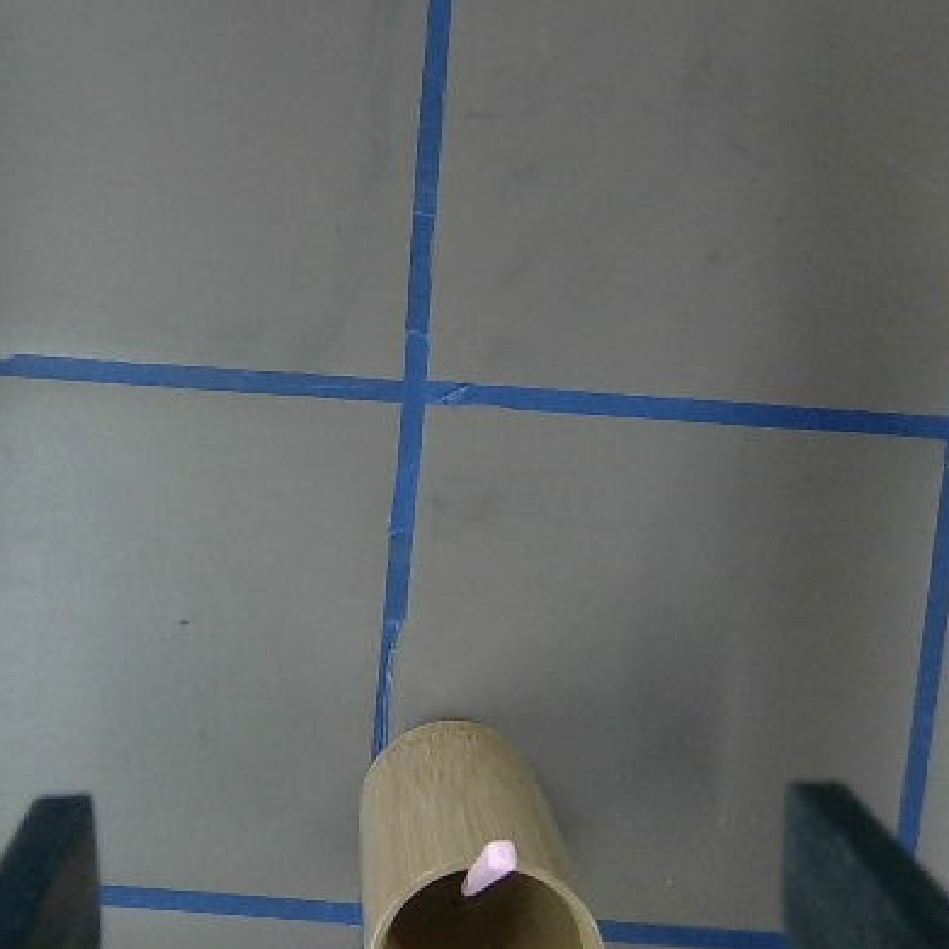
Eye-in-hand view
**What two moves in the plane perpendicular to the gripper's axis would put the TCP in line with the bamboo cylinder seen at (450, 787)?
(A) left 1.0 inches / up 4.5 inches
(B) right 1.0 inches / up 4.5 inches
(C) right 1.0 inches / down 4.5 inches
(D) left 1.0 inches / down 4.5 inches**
C

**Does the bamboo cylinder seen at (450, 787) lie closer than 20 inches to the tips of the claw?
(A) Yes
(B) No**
A

